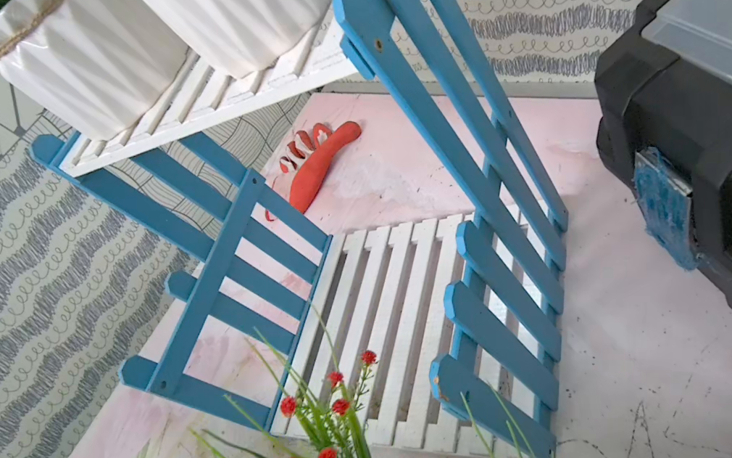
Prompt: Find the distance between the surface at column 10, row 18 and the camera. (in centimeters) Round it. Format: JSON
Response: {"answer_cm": 30}

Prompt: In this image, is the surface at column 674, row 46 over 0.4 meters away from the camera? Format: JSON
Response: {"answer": false}

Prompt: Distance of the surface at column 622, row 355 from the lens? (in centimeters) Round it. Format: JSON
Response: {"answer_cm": 34}

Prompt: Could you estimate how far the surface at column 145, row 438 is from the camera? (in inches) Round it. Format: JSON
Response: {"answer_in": 26}

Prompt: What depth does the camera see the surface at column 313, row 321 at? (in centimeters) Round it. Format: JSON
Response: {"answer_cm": 55}

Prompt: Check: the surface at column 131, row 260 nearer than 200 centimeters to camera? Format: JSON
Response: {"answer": true}

